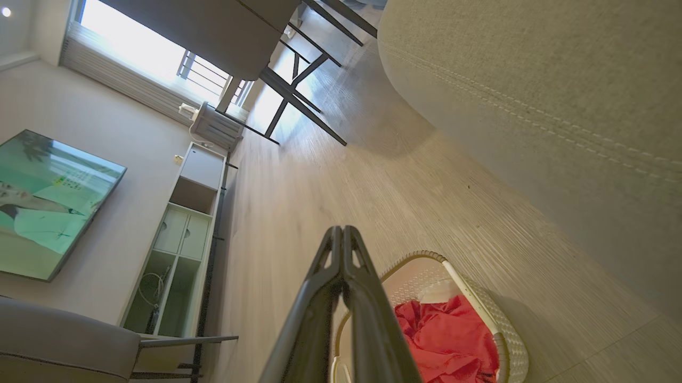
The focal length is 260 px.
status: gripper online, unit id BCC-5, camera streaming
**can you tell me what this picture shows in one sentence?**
a tilted view of a living space with a light wood floor, a basket holding some fabric, chairs, a low cabinet and a screen on the wall, with a gripper at the bottom.

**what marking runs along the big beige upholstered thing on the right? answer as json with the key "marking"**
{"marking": "a line of stitching"}

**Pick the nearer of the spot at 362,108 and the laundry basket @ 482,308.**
laundry basket @ 482,308

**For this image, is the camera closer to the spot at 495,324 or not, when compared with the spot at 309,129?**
yep

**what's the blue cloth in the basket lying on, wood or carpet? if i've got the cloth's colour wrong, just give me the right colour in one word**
red

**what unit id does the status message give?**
the unit id is BCC-5.

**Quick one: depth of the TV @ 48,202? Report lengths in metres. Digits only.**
1.7

